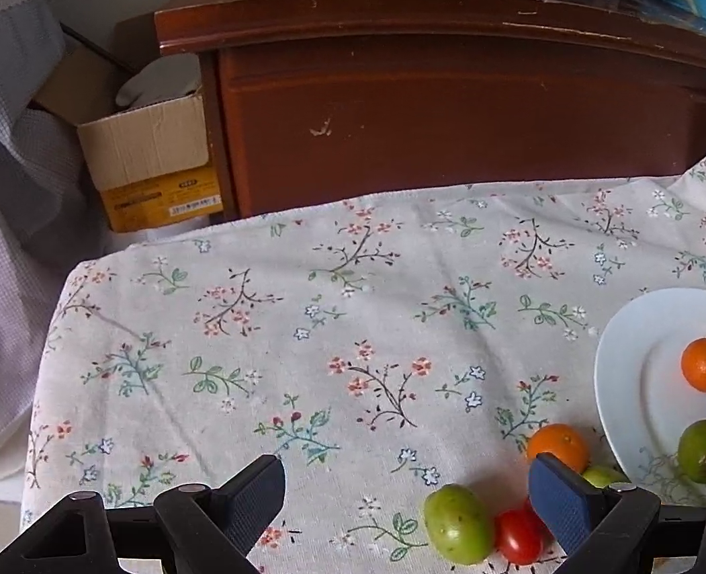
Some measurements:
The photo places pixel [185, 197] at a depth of 50 cm.
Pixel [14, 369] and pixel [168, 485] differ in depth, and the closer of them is pixel [168, 485].
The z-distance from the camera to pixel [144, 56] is 62 cm.
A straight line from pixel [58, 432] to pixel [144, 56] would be 58 cm long.
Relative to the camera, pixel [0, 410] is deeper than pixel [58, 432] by 19 cm.
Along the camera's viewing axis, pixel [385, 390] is 26 cm out.
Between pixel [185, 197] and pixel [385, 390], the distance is 34 cm.
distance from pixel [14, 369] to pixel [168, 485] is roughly 34 cm
